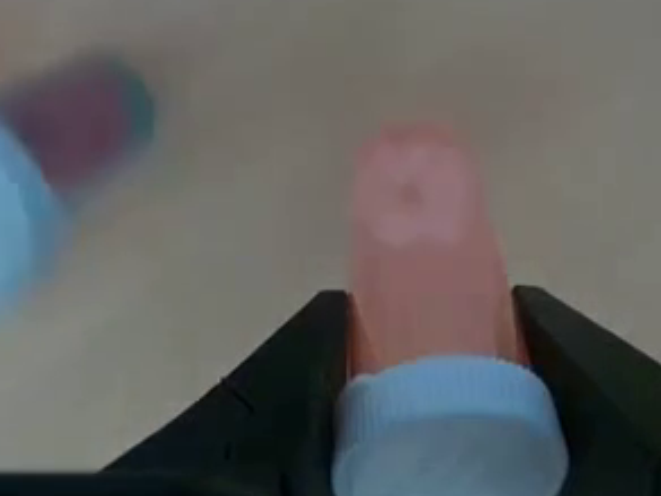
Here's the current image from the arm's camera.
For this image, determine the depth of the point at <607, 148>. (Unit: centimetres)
14.3cm from the camera.
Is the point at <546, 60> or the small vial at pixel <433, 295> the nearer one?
Pretty sure it's the small vial at pixel <433, 295>.
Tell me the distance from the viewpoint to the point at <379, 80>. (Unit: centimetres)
Approximately 13.8cm.
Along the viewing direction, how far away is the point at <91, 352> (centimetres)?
16.1cm, roughly.
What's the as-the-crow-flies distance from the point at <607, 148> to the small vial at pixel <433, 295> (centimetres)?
My estimate is 7.0cm.
